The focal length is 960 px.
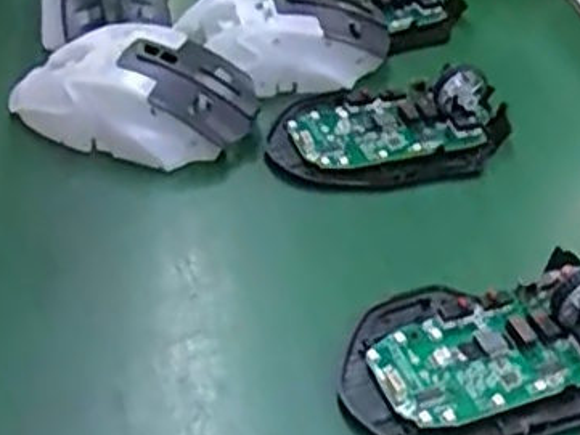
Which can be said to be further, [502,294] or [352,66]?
[352,66]

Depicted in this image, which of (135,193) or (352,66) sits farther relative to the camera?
(352,66)

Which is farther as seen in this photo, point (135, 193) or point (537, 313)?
point (135, 193)

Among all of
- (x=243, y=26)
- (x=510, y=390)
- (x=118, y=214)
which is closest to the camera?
(x=510, y=390)

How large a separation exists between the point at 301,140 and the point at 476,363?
5.49 inches

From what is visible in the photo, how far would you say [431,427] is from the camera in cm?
31.9

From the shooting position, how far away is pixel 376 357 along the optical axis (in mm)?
338

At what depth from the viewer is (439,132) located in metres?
0.440

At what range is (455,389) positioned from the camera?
0.328 meters

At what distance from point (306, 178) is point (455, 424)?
0.138 metres

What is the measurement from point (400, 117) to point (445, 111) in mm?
21

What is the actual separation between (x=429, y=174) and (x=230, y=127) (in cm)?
9.1

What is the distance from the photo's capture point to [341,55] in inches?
18.50

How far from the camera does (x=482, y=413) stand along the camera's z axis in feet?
1.063

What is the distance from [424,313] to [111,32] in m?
0.198

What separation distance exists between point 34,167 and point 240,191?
0.092 m

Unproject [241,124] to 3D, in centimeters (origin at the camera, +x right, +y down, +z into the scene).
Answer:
(-2.2, -4.2, 43.2)

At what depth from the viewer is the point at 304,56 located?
46.2 centimetres

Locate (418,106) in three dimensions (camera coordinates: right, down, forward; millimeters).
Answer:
(60, -52, 449)

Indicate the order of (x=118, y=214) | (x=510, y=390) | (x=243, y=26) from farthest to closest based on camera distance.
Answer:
(x=243, y=26) > (x=118, y=214) > (x=510, y=390)

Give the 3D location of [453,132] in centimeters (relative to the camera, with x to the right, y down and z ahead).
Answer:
(7.5, -3.9, 43.9)

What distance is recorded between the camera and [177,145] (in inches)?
16.75

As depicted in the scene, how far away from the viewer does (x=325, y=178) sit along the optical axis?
41.8 centimetres
